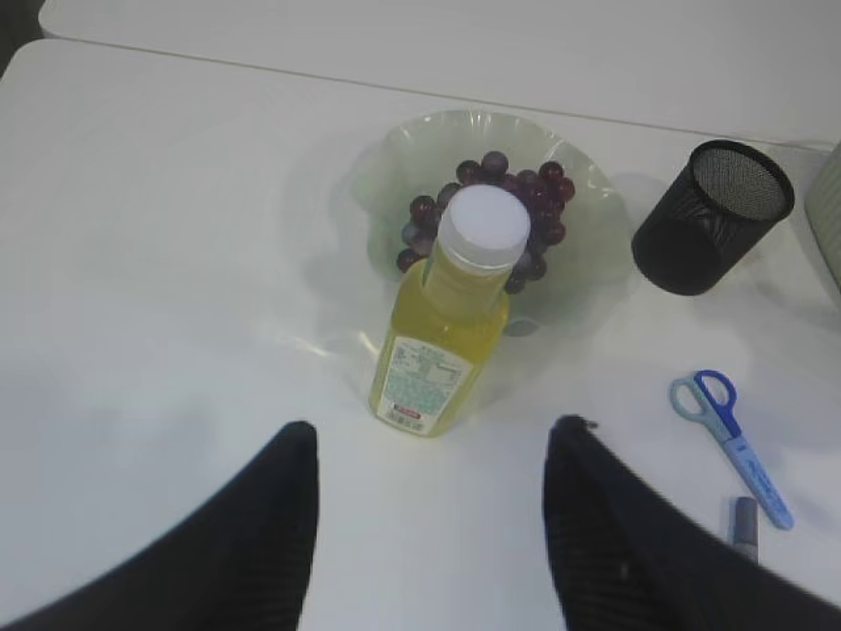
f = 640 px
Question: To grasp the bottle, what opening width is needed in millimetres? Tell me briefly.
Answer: Approximately 59 millimeters.

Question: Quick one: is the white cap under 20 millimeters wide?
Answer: Nope.

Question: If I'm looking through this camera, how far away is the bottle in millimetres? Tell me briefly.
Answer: 322 millimeters from the camera.

